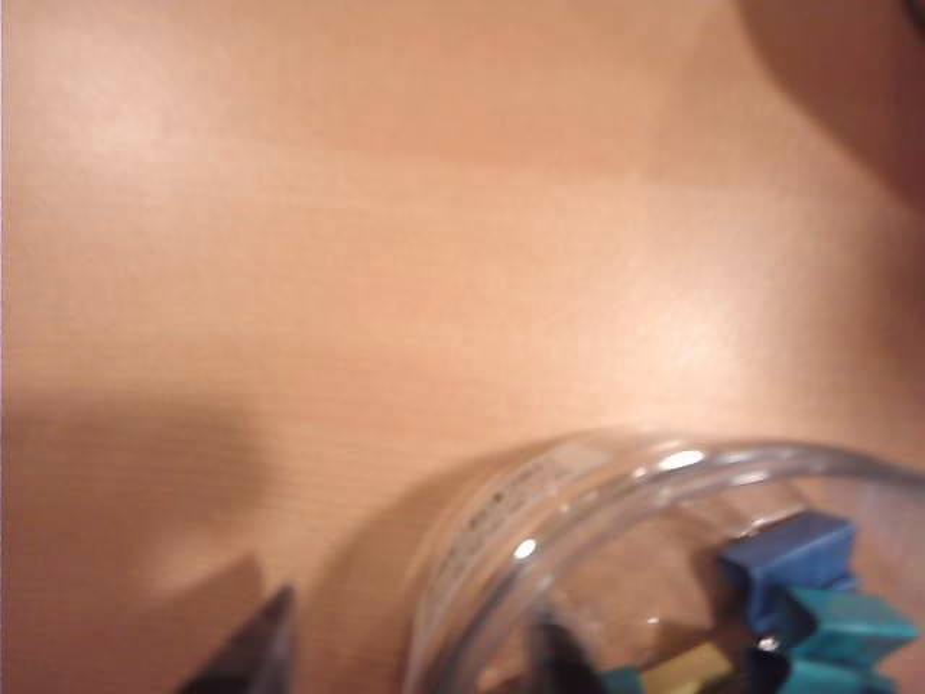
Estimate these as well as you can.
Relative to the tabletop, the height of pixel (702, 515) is 0cm.
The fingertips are 5cm off the tabletop.
